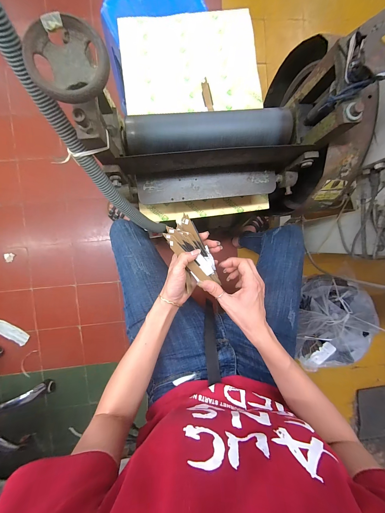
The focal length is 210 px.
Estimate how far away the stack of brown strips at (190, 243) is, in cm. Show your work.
Opposite edges: (179, 220), (220, 285)
True size ≈ 13.7 cm
Size in the image = √((220 − 179)² + (285 − 220)²) = 77 px
Distance = focal length × true size / size in the image = 210 × 13.7 / 77 = 37.4 cm
